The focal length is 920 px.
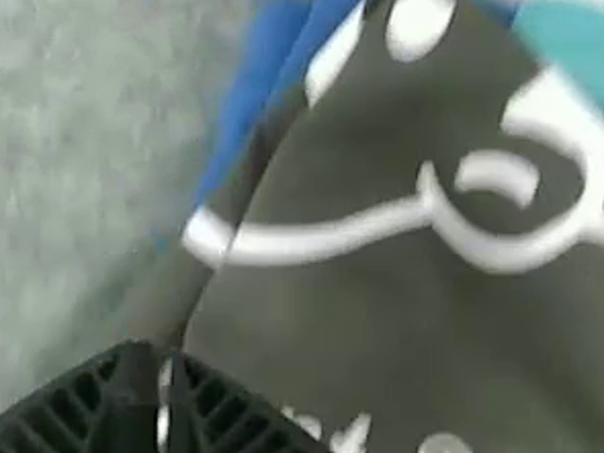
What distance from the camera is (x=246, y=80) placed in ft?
0.60

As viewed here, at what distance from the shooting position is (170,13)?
202mm

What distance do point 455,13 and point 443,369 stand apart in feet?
0.21

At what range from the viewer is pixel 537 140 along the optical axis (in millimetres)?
160

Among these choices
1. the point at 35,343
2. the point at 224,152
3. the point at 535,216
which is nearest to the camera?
the point at 535,216

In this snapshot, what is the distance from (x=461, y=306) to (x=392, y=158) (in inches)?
1.14

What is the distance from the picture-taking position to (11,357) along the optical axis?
21.1 centimetres

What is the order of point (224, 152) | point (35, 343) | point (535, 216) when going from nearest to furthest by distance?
point (535, 216)
point (224, 152)
point (35, 343)

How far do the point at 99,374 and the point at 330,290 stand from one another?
5.3 centimetres

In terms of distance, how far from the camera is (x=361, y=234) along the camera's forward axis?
165 mm

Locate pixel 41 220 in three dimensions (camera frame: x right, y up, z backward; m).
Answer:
(-0.059, 0.001, -0.206)

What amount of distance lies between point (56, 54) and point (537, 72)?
0.337 feet

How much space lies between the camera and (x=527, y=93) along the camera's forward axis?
16.1 centimetres

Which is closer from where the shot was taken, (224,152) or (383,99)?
(383,99)

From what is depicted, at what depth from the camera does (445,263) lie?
0.17 metres

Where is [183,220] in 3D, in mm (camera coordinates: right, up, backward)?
(-27, 1, -209)

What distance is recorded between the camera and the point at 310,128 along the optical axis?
0.17 meters

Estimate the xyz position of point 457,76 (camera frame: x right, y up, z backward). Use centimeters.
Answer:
(2.7, 2.6, -16.1)

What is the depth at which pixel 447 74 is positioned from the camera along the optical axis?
162 mm

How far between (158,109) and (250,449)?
0.370 feet

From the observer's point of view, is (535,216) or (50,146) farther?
(50,146)

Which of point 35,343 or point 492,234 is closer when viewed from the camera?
point 492,234

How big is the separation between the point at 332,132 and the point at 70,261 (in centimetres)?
7.7
